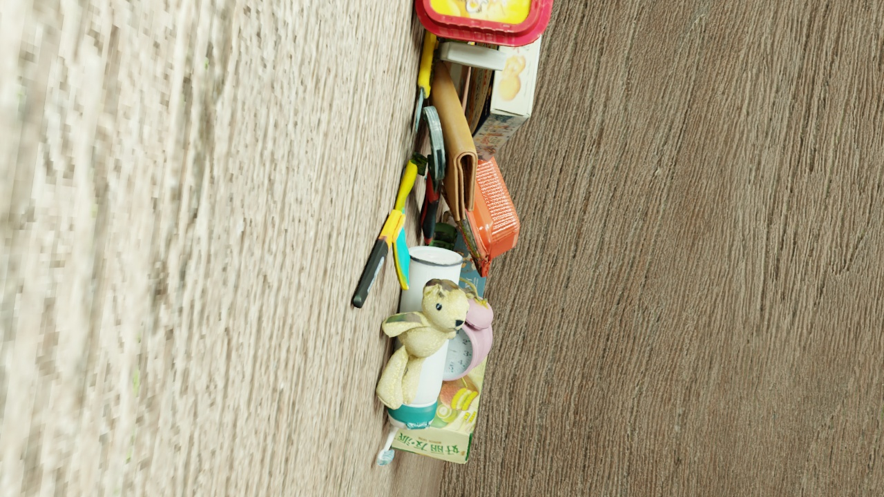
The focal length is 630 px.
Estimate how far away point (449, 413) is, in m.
0.943
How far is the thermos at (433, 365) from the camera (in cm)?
76.7
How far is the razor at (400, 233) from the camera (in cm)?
61.1
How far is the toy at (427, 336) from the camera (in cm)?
68.2
